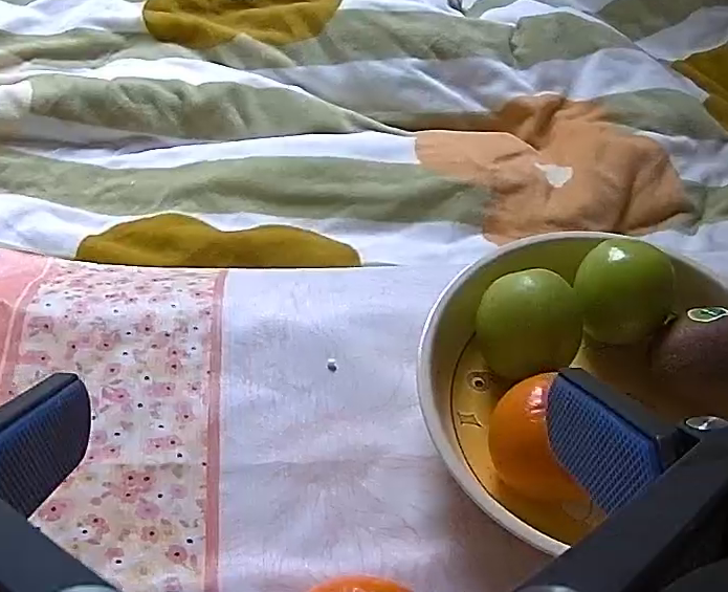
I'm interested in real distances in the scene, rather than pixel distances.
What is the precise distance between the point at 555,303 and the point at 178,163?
51.7 centimetres

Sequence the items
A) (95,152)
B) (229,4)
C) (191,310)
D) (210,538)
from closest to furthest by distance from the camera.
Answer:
(210,538), (191,310), (95,152), (229,4)

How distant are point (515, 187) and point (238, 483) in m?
0.496

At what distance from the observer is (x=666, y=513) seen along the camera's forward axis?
81mm

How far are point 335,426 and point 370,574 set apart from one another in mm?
78

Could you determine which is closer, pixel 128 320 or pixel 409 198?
pixel 128 320

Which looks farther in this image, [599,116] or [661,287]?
[599,116]

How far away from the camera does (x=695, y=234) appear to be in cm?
74.7

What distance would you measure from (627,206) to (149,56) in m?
0.574

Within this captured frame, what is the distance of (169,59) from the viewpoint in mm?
873

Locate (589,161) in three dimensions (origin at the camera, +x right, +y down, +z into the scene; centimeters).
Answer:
(23.7, -13.6, 78.8)

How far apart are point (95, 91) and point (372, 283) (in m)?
0.518

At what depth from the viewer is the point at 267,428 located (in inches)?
14.51

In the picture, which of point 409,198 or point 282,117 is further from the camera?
point 282,117

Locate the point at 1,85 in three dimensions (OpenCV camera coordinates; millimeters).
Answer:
(-422, -238, 817)

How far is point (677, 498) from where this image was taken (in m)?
0.084

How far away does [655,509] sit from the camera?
82mm

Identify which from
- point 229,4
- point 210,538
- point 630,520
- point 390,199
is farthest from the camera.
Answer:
point 229,4

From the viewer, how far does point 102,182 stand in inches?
29.92

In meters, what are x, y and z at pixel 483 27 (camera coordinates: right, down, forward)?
(0.147, -0.320, 0.898)

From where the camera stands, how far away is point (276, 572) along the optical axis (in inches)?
12.58

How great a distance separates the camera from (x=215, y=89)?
83.0cm

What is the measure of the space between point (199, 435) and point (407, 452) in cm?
9.9
